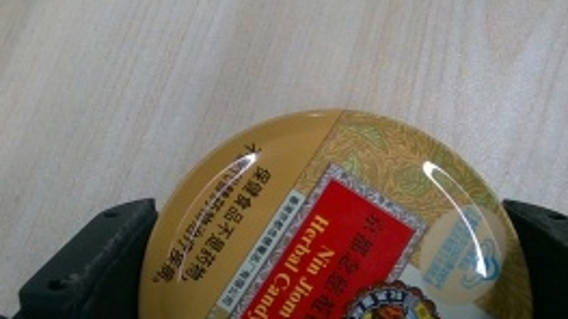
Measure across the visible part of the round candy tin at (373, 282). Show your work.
Physical size ≈ 6.2 cm
Edges: (141, 284), (527, 281)
Size in the image = √((527 - 141)² + (284 - 281)²) = 386 px
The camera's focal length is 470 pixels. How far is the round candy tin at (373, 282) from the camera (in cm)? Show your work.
Depth = focal length · physical size / size in the image = 470 · 6.2 / 386 = 7.5 cm
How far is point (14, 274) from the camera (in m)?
0.105
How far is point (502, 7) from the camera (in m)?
0.120
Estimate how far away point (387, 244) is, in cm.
7.3
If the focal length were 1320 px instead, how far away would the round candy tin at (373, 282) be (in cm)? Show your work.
Depth = focal length · physical size / size in the image = 1320 · 6.2 / 386 = 21.2 cm
